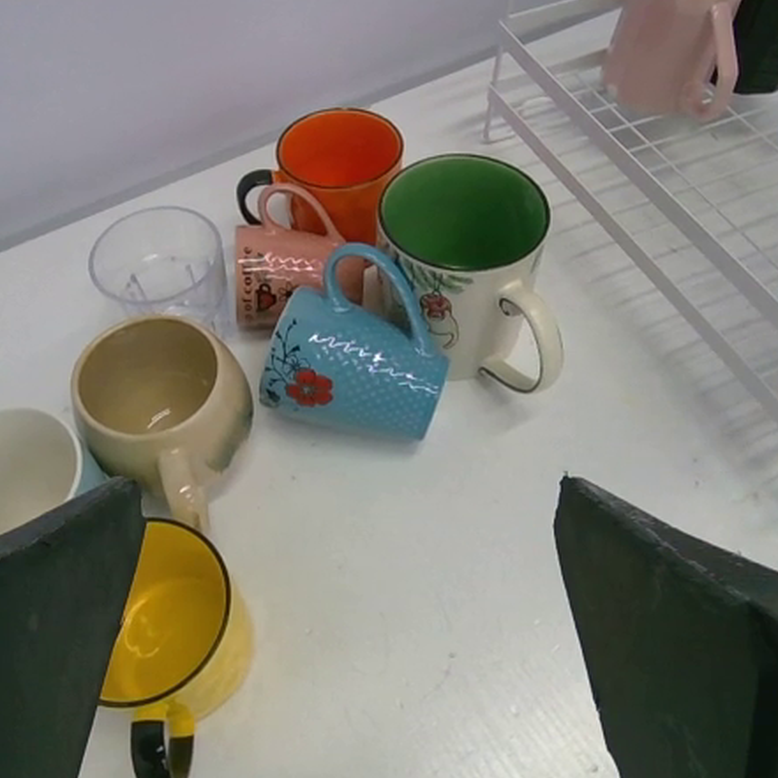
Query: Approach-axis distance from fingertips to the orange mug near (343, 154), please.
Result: 40.3 centimeters
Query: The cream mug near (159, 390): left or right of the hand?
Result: Left
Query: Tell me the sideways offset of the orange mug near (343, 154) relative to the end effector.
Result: Left by 1.1 centimeters
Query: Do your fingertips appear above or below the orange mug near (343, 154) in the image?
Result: Below
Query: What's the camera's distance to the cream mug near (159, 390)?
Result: 42.9 centimeters
